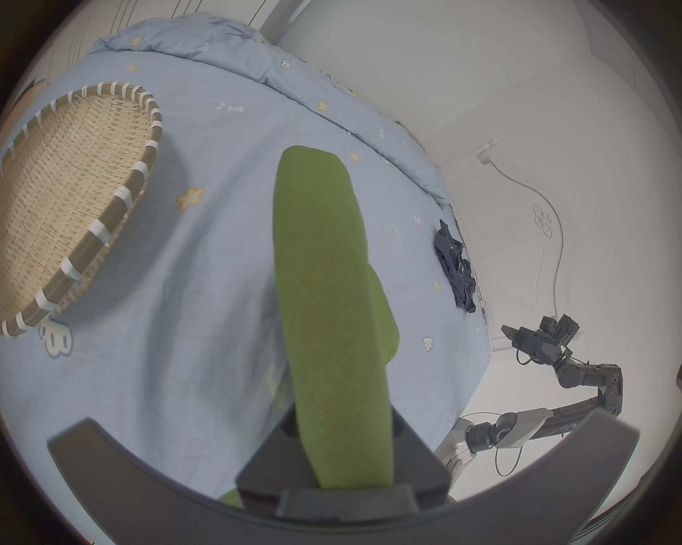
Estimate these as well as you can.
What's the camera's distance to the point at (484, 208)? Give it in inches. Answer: 40 in.
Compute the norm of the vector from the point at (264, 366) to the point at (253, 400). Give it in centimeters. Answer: 4 cm.
